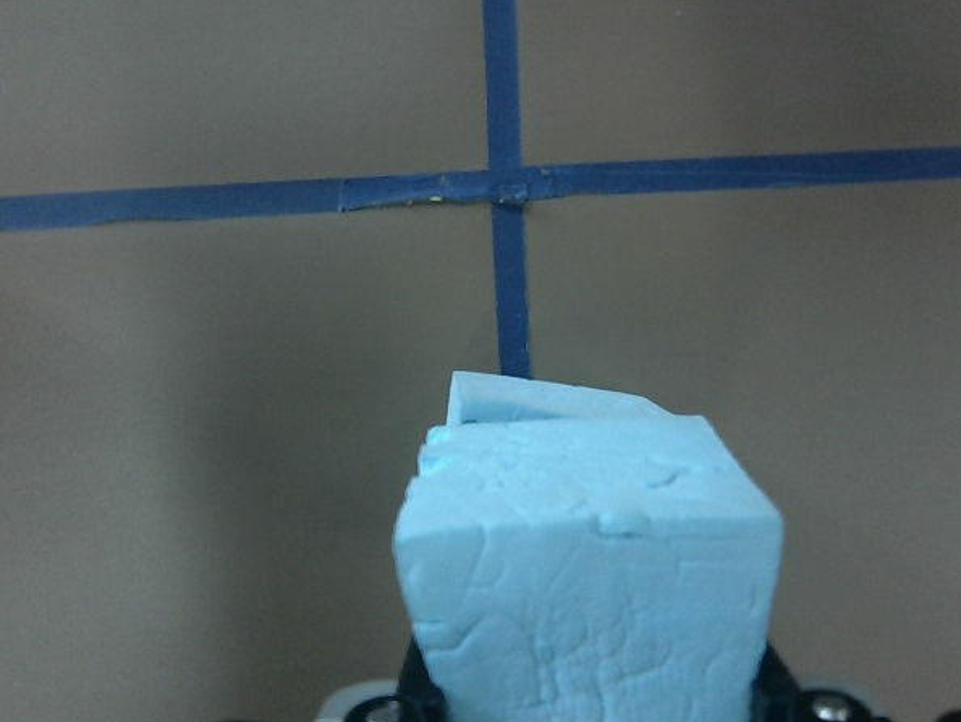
Prompt: Gripper-frame vertical error to the resting blue block at (588,560)? Answer in a sentence.
Response: In the wrist camera image, the vertical offset of the resting blue block at (588,560) from the gripper's pointing line is 3.3 centimeters up.

